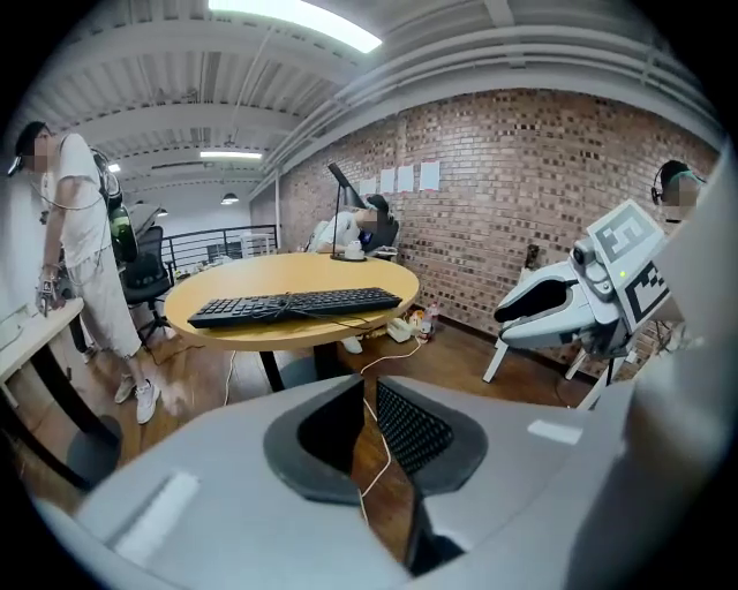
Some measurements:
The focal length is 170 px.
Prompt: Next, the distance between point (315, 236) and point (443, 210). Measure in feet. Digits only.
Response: 4.1

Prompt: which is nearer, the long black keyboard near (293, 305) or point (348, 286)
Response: long black keyboard near (293, 305)

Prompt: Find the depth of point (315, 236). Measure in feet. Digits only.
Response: 4.4

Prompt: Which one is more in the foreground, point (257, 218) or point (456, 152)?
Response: point (456, 152)

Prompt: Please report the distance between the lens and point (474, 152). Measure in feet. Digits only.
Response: 3.9

